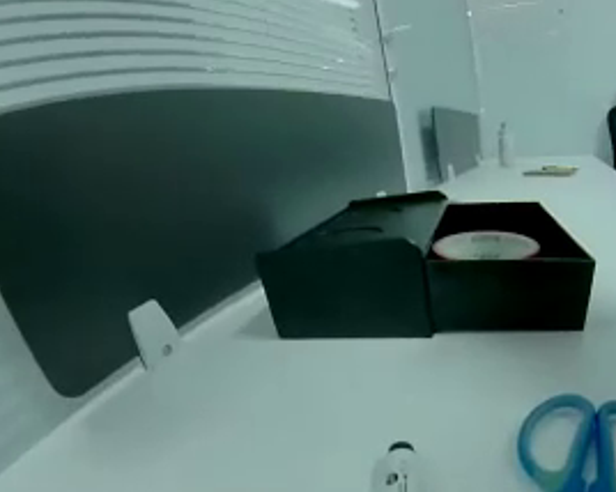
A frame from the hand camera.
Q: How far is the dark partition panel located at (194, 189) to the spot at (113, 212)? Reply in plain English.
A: Roughly 3.6 inches in a straight line.
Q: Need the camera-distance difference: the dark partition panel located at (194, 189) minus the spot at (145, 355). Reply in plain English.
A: 2.7 inches behind.
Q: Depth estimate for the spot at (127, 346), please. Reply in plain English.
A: 12.2 inches or so.
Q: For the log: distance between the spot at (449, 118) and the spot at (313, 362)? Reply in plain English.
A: roughly 45.5 inches
